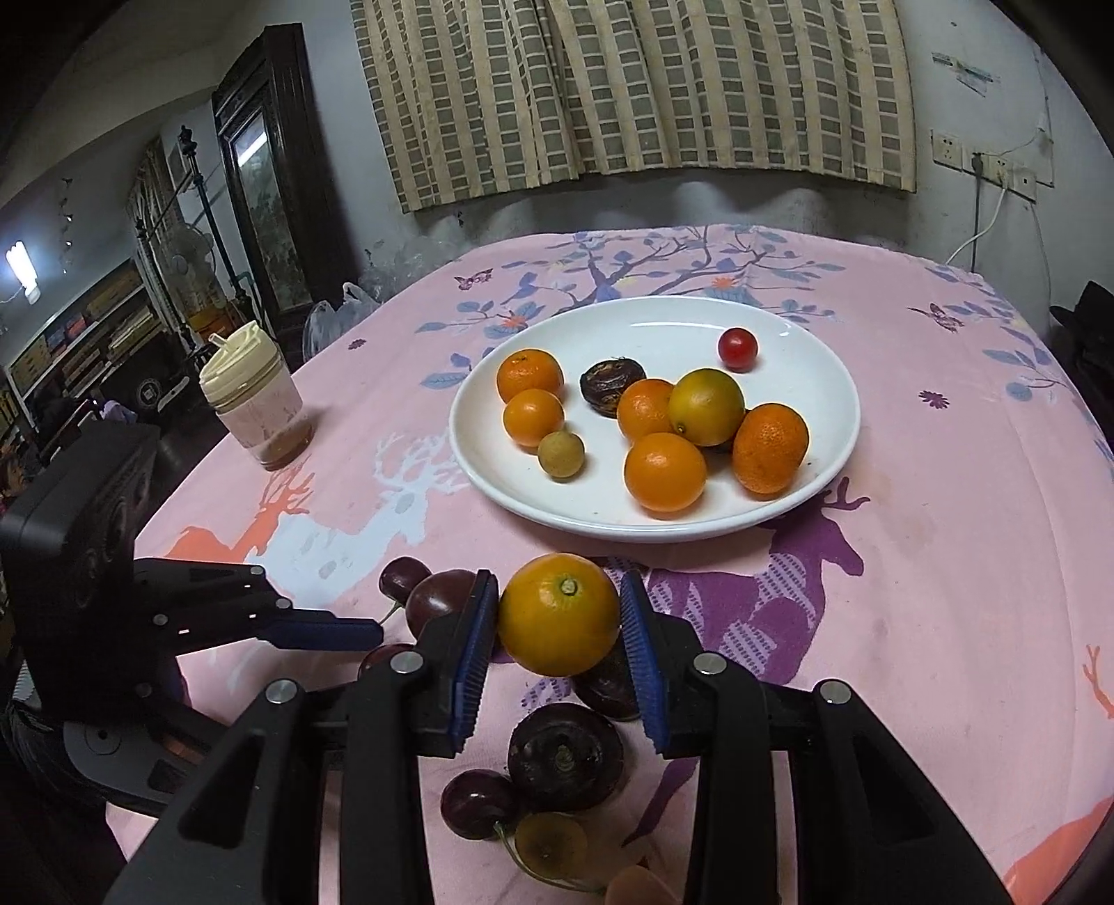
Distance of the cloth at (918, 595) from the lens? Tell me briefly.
Roughly 14.2 centimetres.
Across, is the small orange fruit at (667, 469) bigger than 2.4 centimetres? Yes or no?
yes
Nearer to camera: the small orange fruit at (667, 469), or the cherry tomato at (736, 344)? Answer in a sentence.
That would be the small orange fruit.
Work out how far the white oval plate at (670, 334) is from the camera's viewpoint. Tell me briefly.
Approximately 32.9 centimetres.
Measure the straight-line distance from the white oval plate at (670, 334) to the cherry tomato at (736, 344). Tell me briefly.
Estimated: 6.8 centimetres.
